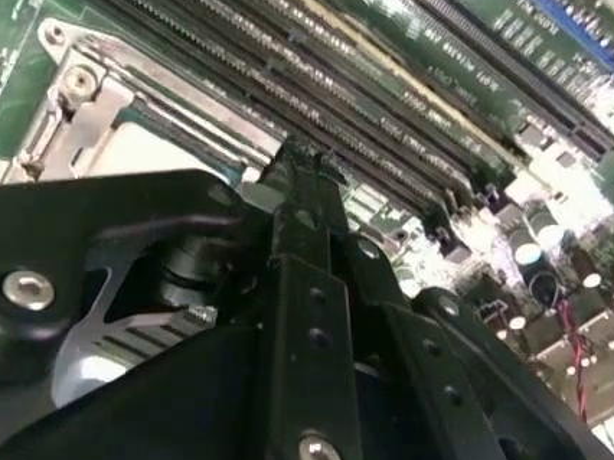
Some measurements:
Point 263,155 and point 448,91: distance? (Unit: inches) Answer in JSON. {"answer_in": 2.3}
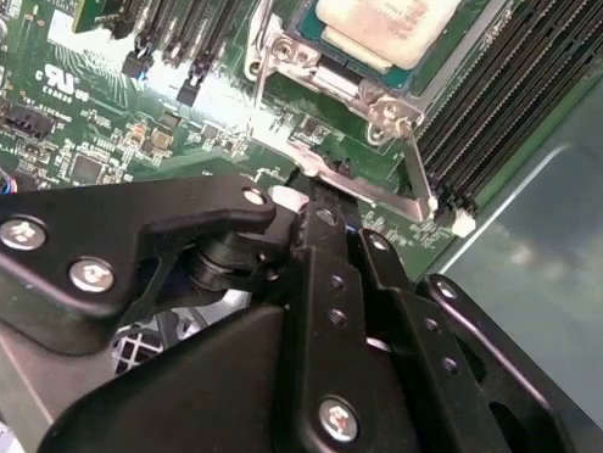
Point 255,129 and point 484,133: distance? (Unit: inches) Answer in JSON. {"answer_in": 3.7}
